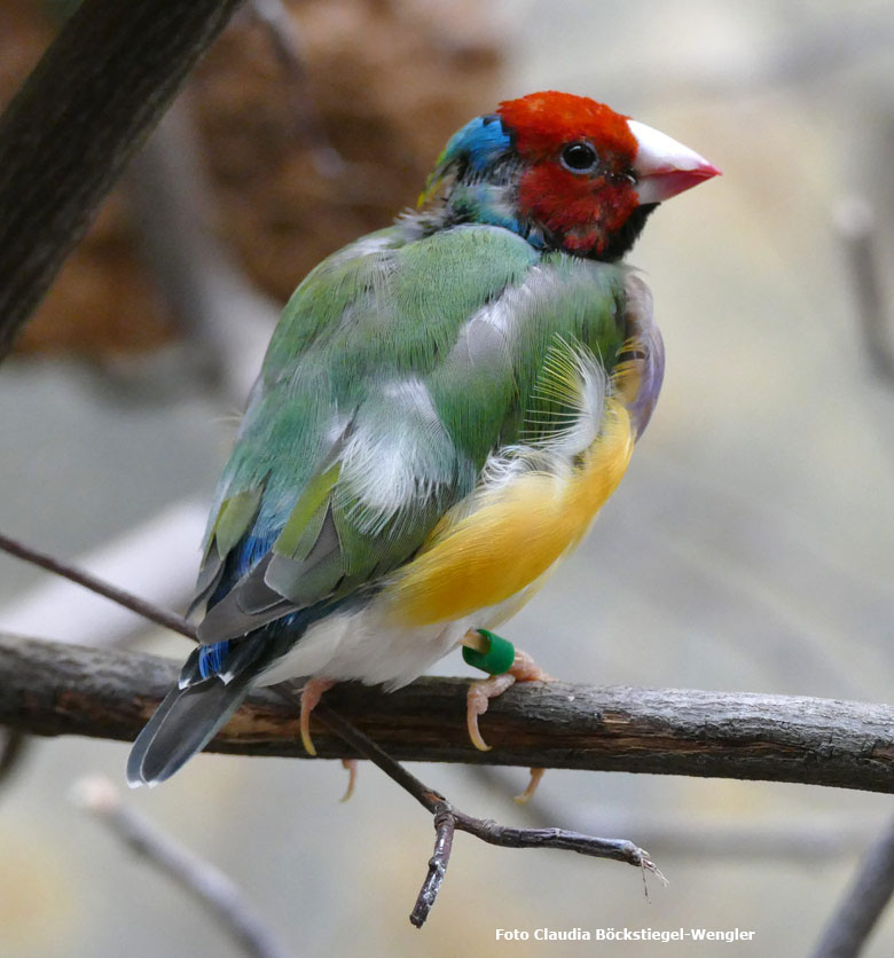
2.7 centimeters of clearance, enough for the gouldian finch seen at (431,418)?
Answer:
nope
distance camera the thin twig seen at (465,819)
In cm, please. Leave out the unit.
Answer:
20.1
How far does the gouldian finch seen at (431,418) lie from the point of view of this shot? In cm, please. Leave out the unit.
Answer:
22.3
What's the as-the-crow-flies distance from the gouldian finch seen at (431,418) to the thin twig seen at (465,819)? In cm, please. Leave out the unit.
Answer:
5.1
